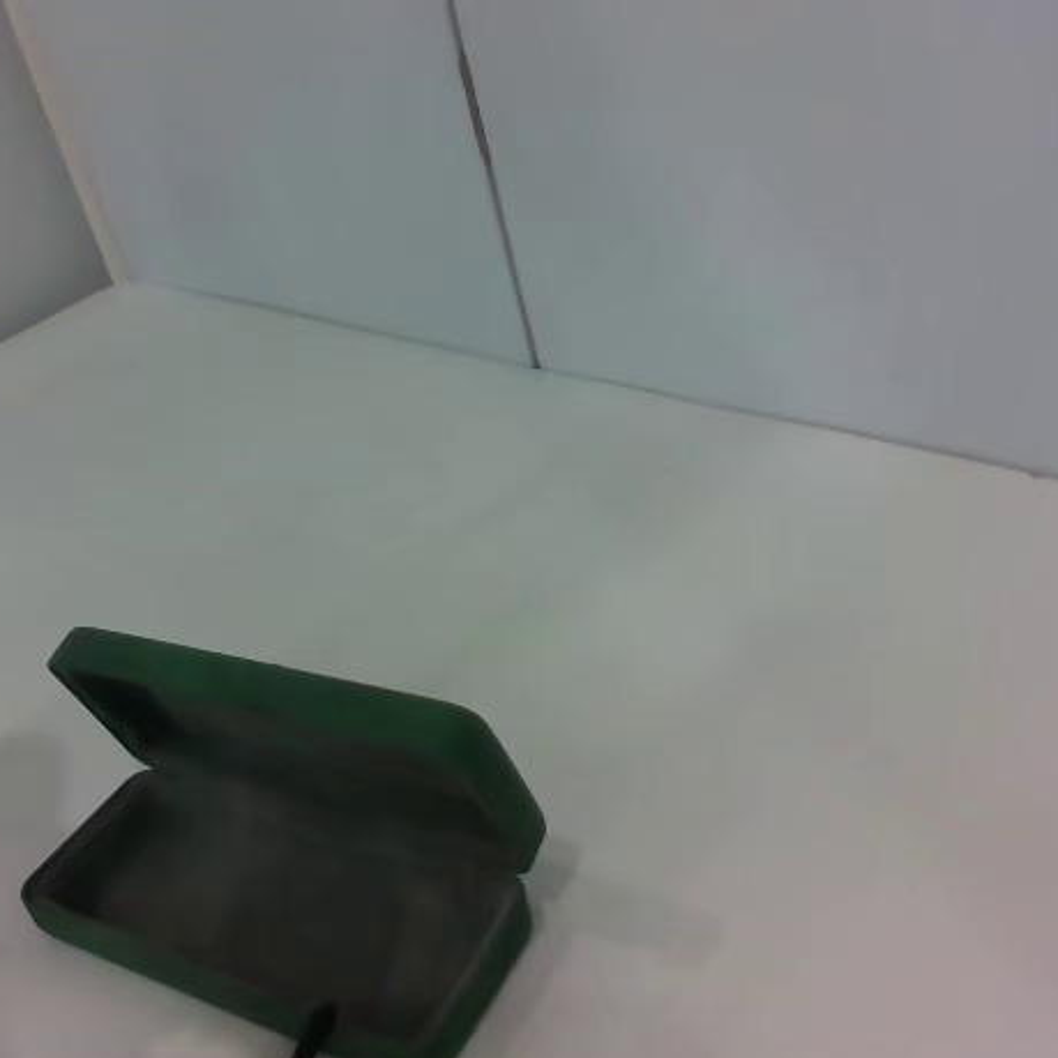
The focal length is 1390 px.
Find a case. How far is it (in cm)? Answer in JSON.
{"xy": [319, 842], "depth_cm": 44.7}
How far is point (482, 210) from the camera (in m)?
0.670
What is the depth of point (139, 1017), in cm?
42.4
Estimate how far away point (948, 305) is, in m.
0.505
